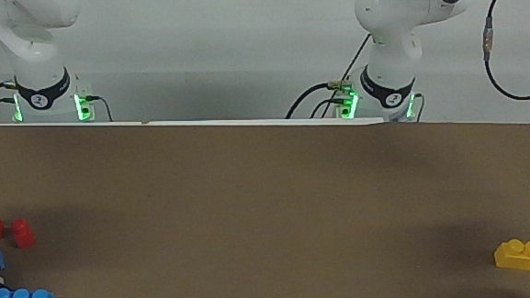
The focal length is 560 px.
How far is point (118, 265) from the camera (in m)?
1.030
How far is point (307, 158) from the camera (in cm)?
119.6
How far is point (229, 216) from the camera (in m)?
1.100
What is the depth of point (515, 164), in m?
1.187
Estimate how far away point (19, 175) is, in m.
1.151
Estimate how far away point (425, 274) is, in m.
1.025
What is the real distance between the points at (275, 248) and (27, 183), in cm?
51.6
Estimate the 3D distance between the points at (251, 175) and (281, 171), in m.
0.064
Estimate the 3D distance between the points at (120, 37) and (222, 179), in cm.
85.9
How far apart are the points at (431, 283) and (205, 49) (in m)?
1.157
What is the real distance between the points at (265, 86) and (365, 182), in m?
0.920
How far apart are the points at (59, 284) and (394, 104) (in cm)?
86.3
